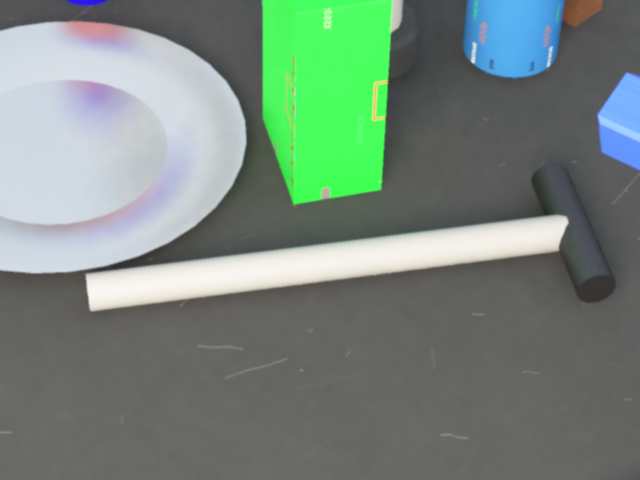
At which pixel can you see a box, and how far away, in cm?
(326, 93), 116.4 cm

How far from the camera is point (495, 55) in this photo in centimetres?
131.2

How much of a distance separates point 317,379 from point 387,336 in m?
0.059

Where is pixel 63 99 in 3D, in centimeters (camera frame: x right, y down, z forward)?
(-18.9, -10.4, 129.8)

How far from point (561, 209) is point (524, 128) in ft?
0.376

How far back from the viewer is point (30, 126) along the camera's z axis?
50.23 inches

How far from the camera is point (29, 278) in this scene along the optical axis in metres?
1.174

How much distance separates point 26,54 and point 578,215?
43.6 cm

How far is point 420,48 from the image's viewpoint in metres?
1.355

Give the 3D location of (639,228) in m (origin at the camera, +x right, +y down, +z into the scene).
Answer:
(0.222, -0.008, 1.219)

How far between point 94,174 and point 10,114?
0.092 metres

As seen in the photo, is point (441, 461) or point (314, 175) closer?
point (441, 461)

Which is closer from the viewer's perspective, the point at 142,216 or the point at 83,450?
the point at 83,450

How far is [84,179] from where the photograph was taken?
1.237 m

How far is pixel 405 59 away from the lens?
131.8 cm

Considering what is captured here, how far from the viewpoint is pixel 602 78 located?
1.333 metres

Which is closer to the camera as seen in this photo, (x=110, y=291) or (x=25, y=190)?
(x=110, y=291)

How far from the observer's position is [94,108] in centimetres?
129.1
